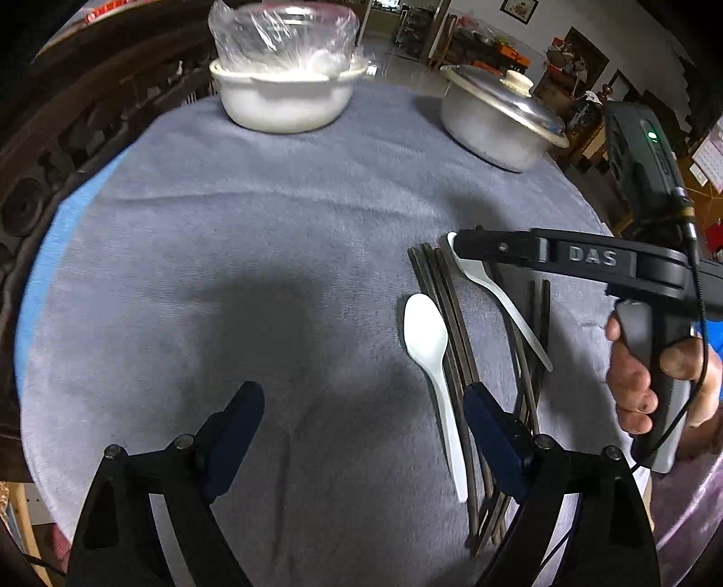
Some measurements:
(1) Is the gap between the camera and the grey cloth at <225, 216> smaller than 30 centimeters? (Y/N)
Solution: Y
(2) Distance of the point at <294, 178> from the lens?
Solution: 25.2 centimeters
(3) Tell me how far into the scene the point at <281, 109> sits, measured from the camera.
Solution: 21.3 centimeters
(4) How far does the camera sit from the white pot at <284, 104>?
Solution: 20.7 centimeters
(5) Could you figure out which of the point at <444, 423> and the point at <232, 128> is farther away?
Solution: the point at <232, 128>
(6) Tell me the distance from the camera to the point at <314, 500>.
Solution: 14.4 centimeters
(7) At what distance from the camera does the point at <591, 228> appear?
Solution: 38.9 centimeters
(8) How far off is the point at <499, 369> from whoever took this picture?
Solution: 21.0 centimeters
